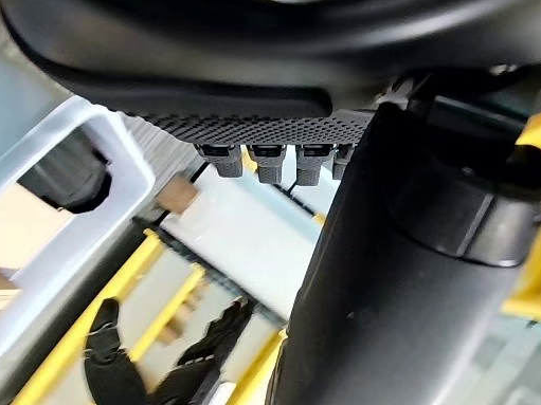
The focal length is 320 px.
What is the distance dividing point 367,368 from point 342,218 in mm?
32

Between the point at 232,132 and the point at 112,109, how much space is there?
32 mm

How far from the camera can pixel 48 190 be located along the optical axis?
0.61 meters

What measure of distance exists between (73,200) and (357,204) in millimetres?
752

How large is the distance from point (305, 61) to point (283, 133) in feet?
0.13

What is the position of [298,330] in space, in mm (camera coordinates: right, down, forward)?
(7, 31, 78)

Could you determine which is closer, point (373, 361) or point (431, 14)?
point (431, 14)

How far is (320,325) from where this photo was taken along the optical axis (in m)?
0.07

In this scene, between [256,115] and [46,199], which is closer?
[256,115]

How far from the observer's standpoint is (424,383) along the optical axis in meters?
0.06

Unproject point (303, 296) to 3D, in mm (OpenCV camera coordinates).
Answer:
(8, 23, 77)

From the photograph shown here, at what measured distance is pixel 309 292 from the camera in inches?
2.88

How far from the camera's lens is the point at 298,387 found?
0.08 meters

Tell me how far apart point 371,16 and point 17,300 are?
90.5 cm

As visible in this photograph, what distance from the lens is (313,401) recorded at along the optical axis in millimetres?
76

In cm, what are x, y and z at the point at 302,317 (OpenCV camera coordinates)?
(0.8, 2.8, 7.6)

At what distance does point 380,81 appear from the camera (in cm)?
5.1

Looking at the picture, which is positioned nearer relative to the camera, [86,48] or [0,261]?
[86,48]

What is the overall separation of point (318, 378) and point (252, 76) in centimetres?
6.6

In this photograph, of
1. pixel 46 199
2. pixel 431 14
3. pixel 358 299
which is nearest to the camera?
pixel 431 14

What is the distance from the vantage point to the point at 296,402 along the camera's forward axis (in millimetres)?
81

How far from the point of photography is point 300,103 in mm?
58

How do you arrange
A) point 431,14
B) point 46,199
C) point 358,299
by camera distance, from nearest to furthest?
1. point 431,14
2. point 358,299
3. point 46,199
